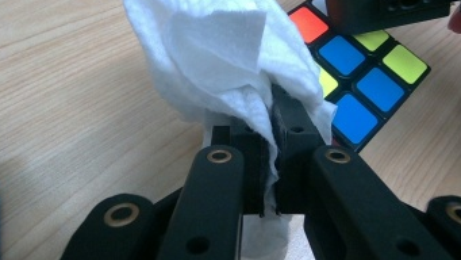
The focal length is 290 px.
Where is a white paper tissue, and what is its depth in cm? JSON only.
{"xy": [216, 31], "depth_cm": 7.4}
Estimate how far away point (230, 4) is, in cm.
7.5
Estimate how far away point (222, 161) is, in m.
0.068
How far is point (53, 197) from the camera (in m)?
0.126
